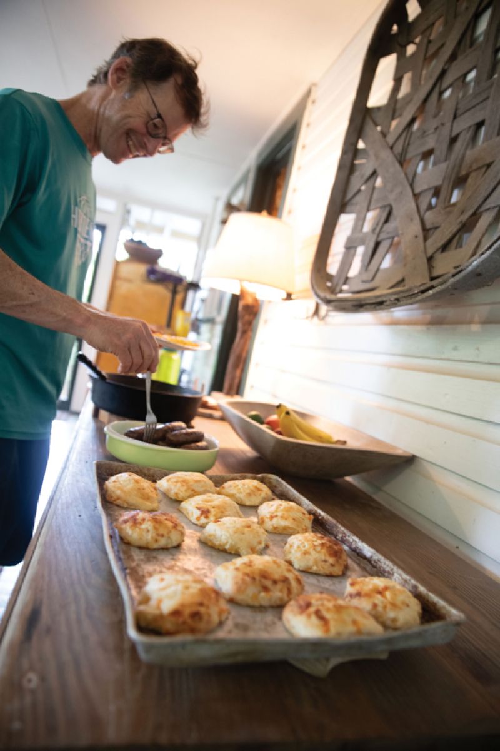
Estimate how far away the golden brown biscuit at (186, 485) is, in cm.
101.8
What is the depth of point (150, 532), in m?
0.766
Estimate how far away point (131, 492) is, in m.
0.906
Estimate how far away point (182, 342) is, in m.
2.203
